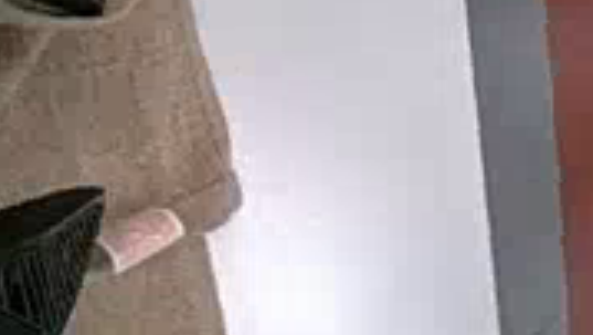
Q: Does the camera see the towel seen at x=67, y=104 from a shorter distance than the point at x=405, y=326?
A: Yes.
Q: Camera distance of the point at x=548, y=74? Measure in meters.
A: 2.13 meters.
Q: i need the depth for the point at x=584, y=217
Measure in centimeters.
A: 240 centimeters.
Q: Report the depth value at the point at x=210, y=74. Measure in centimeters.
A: 29 centimeters.
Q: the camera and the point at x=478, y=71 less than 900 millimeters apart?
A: No.
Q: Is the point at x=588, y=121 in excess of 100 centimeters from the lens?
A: Yes.
